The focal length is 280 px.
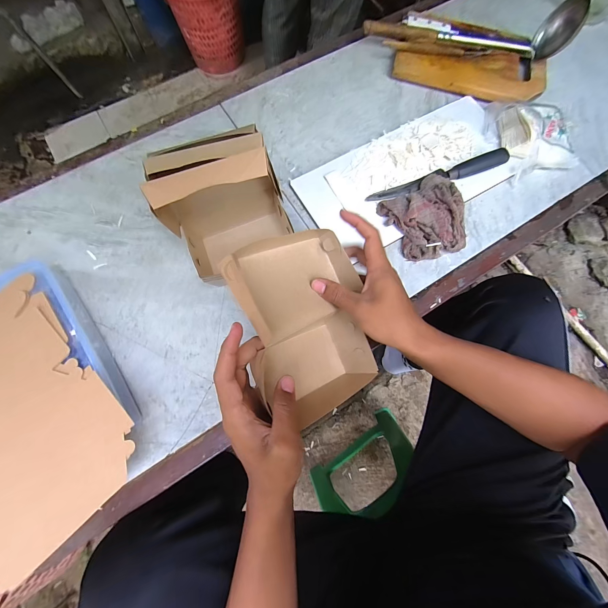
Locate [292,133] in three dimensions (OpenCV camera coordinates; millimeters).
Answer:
(-19, -312, 529)

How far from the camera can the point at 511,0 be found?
0.617 m

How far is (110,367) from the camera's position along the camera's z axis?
42.0 cm

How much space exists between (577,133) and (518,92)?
0.451ft

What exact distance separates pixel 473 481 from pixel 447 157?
532mm

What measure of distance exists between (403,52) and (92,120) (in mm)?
1412

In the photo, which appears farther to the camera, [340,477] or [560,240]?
[560,240]

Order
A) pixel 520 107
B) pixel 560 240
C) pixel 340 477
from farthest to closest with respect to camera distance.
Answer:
pixel 560 240 → pixel 340 477 → pixel 520 107

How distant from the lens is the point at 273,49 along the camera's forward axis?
108.2 centimetres

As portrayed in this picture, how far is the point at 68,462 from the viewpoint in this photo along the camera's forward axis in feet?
1.112

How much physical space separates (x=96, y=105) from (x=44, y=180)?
1192mm

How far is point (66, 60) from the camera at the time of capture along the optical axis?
1292 millimetres

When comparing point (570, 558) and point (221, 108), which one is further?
point (221, 108)

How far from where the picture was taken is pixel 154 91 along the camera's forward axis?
1.365m

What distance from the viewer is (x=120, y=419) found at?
0.340 meters

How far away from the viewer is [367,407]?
983mm

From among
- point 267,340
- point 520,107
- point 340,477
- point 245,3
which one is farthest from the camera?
point 245,3

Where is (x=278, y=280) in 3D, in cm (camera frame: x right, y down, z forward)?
(-2.7, -2.5, 31.0)

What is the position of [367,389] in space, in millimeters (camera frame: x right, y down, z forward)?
(229, 302, 986)

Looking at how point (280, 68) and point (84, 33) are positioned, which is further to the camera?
point (84, 33)

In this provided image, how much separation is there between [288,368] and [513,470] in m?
0.346

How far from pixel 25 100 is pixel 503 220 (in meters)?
1.886

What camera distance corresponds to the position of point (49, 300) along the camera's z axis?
0.396 metres
